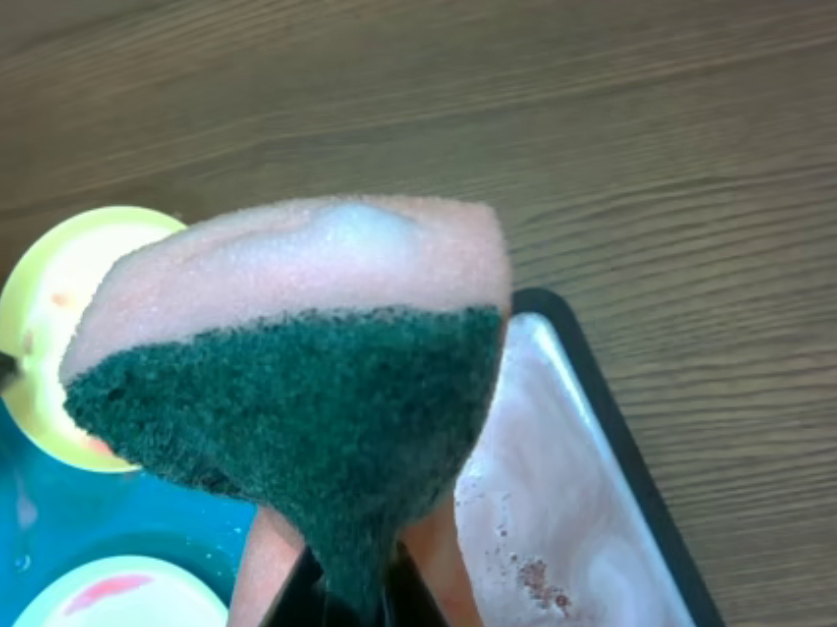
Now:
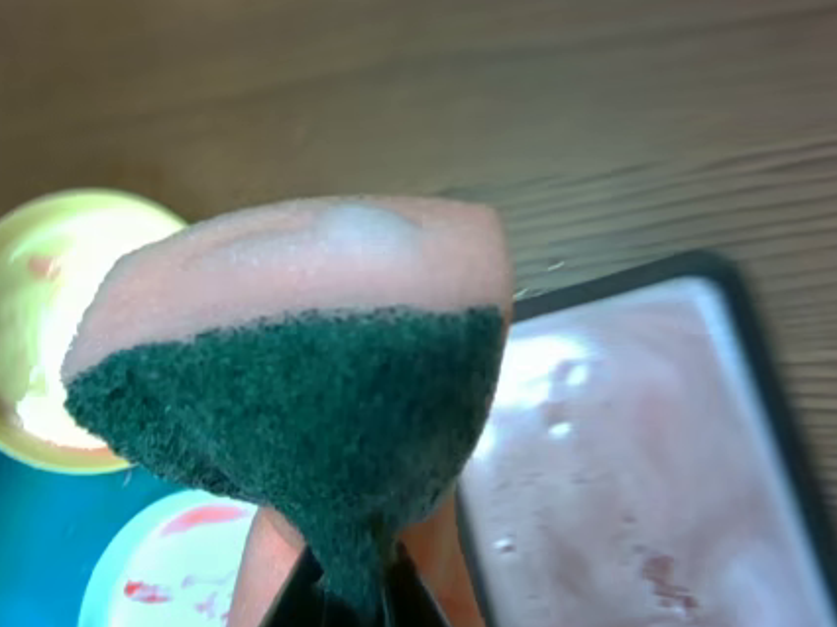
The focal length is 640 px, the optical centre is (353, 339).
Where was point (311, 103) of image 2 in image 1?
[188, 188]
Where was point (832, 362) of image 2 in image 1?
[649, 374]
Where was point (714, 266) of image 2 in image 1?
[543, 303]
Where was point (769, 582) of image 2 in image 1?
[625, 572]
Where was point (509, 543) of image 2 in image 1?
hidden
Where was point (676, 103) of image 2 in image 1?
[500, 169]
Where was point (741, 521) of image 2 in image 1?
[596, 521]
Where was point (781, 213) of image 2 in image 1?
[593, 254]
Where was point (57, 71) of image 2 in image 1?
out of view
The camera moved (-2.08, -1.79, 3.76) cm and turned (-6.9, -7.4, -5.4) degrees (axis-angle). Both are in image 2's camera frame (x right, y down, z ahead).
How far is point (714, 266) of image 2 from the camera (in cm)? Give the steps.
Match in image 1: (543, 303)
Lens distortion: small
Corrected for the turn = (543, 303) rotated by (6.9, 7.4, 5.4) degrees = (647, 244)
Parallax in x = 647 - 714 = -67 px
Pixels from centre = 647 - 353 = 294 px
Depth = (focal length * move right - pixels from centre * move ahead) / parallax = (640 * (-2.08) - 294 * 3.76) / (-67) = (-1331.2 - 1105.44) / (-67) = -2436.64 / (-67) = 36.4 cm
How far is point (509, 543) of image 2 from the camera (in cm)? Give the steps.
Match in image 1: hidden, so can't triangulate
Depth ≈ 37.7 cm
